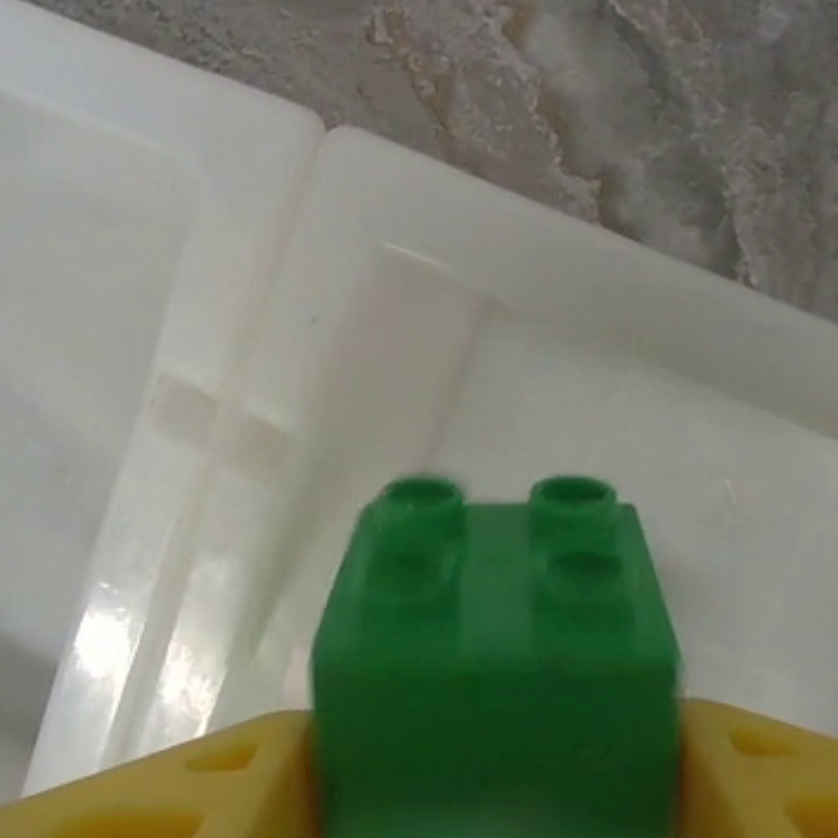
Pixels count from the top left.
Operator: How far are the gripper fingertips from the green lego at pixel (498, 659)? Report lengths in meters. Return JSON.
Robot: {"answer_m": 0.020}
